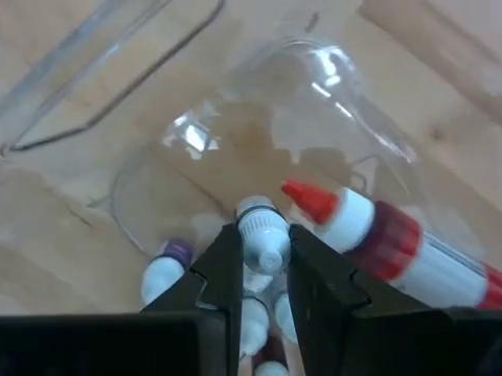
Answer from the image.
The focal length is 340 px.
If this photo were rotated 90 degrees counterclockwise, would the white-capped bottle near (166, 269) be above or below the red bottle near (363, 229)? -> Below.
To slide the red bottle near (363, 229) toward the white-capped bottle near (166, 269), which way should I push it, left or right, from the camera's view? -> Left.
